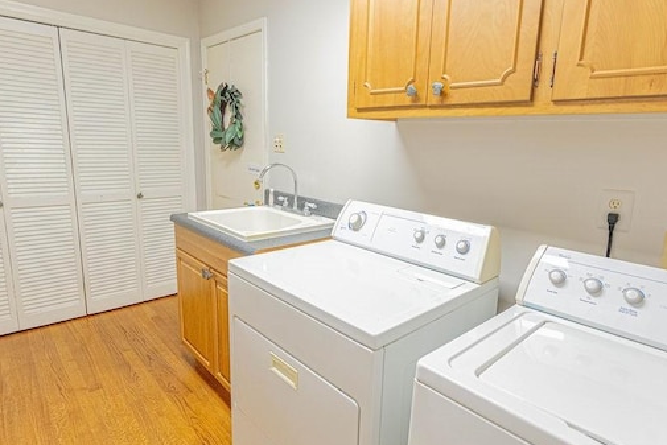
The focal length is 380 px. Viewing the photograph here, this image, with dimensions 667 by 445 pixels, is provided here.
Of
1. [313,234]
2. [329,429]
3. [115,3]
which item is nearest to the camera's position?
[329,429]

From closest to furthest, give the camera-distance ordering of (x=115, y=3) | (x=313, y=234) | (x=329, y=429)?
(x=329, y=429)
(x=313, y=234)
(x=115, y=3)

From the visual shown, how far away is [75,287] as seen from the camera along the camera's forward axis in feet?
9.33

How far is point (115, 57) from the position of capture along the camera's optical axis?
8.99 ft

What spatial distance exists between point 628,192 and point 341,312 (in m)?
0.91

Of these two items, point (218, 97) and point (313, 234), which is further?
point (218, 97)

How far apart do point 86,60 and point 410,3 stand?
2390mm

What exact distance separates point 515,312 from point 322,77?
1.56m

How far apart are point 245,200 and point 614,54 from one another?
2.38 metres

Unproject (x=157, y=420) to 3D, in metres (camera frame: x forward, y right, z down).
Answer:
(1.89, -0.83, 0.95)

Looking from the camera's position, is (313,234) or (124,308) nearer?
(313,234)

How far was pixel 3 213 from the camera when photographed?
8.26 ft

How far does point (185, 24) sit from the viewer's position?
9.88 ft

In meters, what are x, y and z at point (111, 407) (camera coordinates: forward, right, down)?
(1.97, -1.10, 0.92)

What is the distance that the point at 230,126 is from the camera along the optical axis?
9.08 ft

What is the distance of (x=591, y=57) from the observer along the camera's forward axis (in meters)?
0.85

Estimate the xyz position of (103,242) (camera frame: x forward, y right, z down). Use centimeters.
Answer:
(289, -166, 15)

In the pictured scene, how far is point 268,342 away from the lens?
1222mm

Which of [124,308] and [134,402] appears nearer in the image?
[134,402]

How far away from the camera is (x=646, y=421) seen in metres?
0.61

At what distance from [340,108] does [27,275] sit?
92.6 inches

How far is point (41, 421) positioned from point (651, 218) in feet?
8.53

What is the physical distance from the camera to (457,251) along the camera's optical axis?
1240 mm
